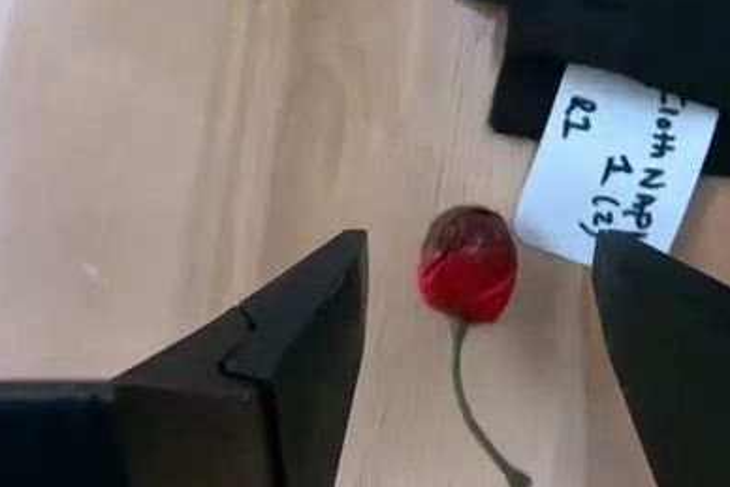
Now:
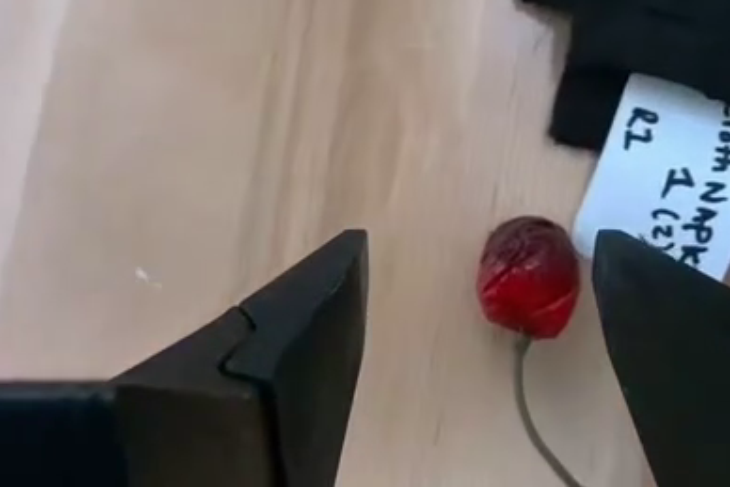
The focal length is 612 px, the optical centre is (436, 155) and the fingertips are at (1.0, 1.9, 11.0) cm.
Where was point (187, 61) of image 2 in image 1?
[131, 60]
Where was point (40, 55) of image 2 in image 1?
out of view
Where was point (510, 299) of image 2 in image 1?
[448, 285]
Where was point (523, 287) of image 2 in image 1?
[460, 273]
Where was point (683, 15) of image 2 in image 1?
[621, 4]
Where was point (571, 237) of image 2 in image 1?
[510, 225]
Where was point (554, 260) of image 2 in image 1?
[491, 247]
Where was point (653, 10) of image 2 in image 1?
out of view
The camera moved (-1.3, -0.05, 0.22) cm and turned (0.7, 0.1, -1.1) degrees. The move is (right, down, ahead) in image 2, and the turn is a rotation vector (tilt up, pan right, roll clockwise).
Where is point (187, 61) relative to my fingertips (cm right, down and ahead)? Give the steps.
Same point in image 1: (131, 60)
Lens distortion: small
Without the rotation = (131, 60) rotated by (-0.7, -0.1, 1.1) degrees = (132, 62)
Disparity in x = 132 - 187 = -55 px
Pixels from centre = 132 - 436 = -304 px
Depth = (focal length * move right - pixels from centre * move ahead) / disparity = (612 * (-1.3) - (-304) * 0.22) / (-55) = (-795.6 - (-66.88)) / (-55) = -728.72 / (-55) = 13.2 cm
Right of the camera = (x - centre x) * depth / focal length = (187 - 436) * 13.2 / 612 = -5.4 cm
Down from the camera = (y - centre y) * depth / focal length = (61 - 155) * 13.2 / 612 = -2.0 cm
From the fingertips = (right, down, depth) - fingertips = (-5.4, -2.0, 13.2) - (1.0, 1.9, 11.0) = (-6.4, -3.9, 2.2) cm
Between the fingers? no
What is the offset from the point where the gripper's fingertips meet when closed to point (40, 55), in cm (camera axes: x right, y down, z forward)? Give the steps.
Same point in image 1: out of view, so can't triangulate
Depth ~ 13.3 cm
Right of the camera = (x - centre x) * depth / focal length = (40 - 436) * 13.3 / 612 = -8.6 cm
Down from the camera = (y - centre y) * depth / focal length = (55 - 155) * 13.3 / 612 = -2.2 cm
From the fingertips = (right, down, depth) - fingertips = (-8.6, -2.2, 13.3) - (1.0, 1.9, 11.0) = (-9.6, -4.1, 2.3) cm
Between the fingers? no
